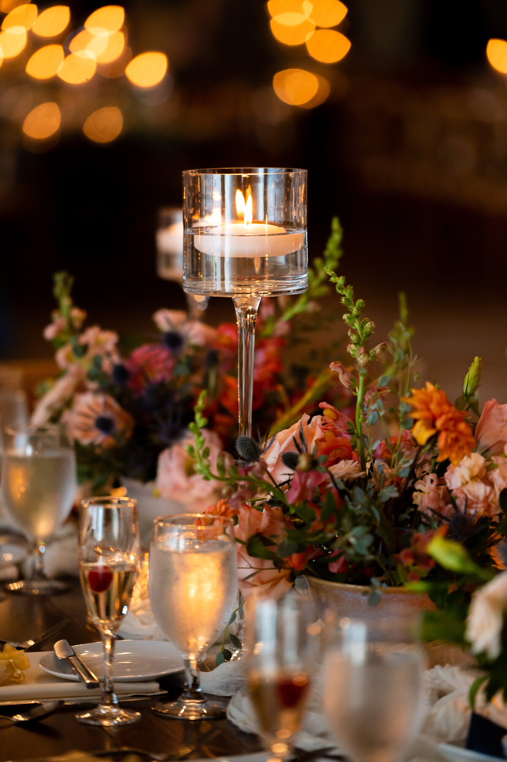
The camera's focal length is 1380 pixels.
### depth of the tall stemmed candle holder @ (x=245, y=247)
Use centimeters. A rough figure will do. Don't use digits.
one hundred sixteen centimetres

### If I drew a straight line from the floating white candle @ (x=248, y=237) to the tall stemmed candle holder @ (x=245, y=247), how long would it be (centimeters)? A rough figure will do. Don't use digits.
one centimetre

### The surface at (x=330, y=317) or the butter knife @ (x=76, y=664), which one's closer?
the butter knife @ (x=76, y=664)

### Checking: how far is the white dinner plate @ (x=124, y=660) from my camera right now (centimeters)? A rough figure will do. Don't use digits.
one hundred thirteen centimetres

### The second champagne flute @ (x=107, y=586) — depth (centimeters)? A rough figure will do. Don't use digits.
one hundred five centimetres

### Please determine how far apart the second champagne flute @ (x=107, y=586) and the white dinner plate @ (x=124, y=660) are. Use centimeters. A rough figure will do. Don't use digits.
eleven centimetres

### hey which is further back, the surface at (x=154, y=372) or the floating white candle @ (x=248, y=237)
the surface at (x=154, y=372)

